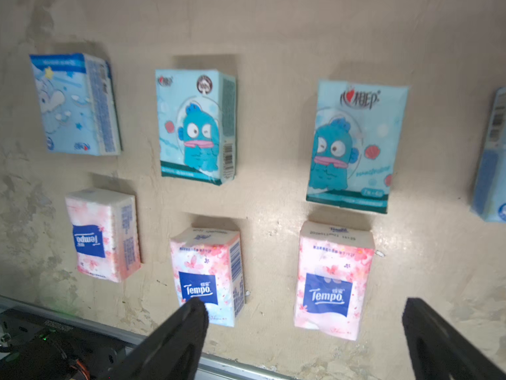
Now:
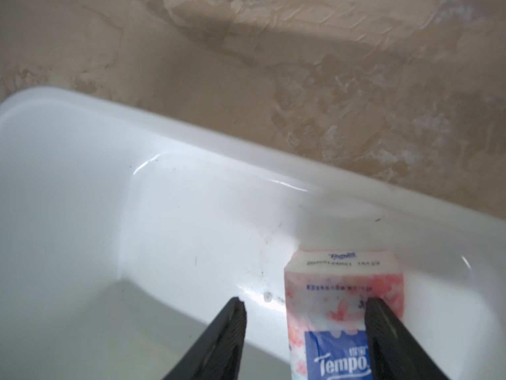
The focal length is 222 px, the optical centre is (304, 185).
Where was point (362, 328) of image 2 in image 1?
moved
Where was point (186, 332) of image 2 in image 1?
out of view
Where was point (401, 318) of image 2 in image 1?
moved
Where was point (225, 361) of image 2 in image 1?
on the gripper
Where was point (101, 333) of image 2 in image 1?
out of view
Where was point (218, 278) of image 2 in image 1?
out of view
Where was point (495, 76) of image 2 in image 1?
out of view
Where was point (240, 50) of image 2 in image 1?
out of view
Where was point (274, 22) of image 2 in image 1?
out of view
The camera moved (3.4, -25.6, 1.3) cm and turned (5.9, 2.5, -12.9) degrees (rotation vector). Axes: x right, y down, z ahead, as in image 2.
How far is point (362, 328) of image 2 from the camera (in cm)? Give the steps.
In image 1: it moved, so can't triangulate
Depth ≈ 9.1 cm
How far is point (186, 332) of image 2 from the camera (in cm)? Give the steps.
In image 1: out of view, so can't triangulate
Depth ≈ 15.5 cm
